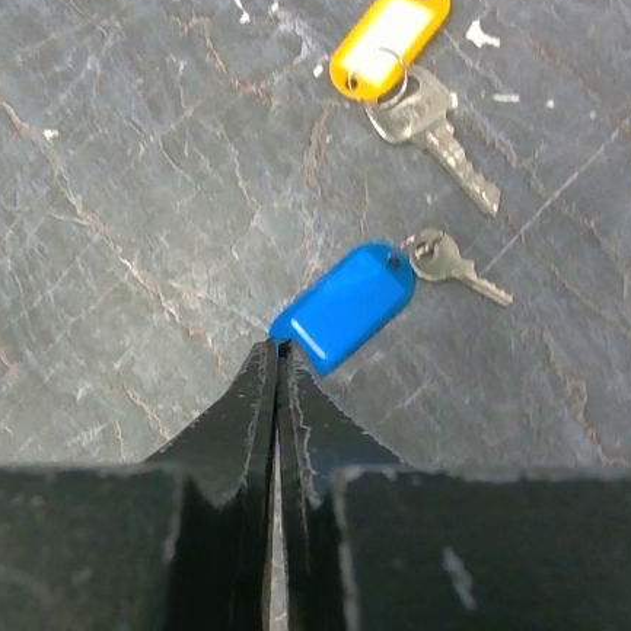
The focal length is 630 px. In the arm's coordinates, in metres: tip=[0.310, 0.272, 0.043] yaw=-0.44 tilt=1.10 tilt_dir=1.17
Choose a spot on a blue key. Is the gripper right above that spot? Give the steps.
Blue key: at (357, 296)
Going straight down, the gripper lands at: (287, 365)
Offset right in the image ≈ 0.020 m
Offset up in the image ≈ 0.018 m
Image right, in the arm's axes = (cos(yaw), sin(yaw)) = (cos(-0.44), sin(-0.44)) = (0.905, -0.426)
Image up, in the arm's axes = (-sin(yaw), cos(yaw)) = (0.426, 0.905)
Move = offset right × image right + offset up × image up = 0.020 × (0.905, -0.426) + 0.018 × (0.426, 0.905) = (0.026, 0.008) m
Goal = tip + move = (0.310, 0.272) + (0.026, 0.008) = (0.336, 0.280) m
Distance to move = √(0.026² + 0.008²) = 0.027 m
Lined up (within 0.02 m)? 0.027 ≥ 0.02, so no
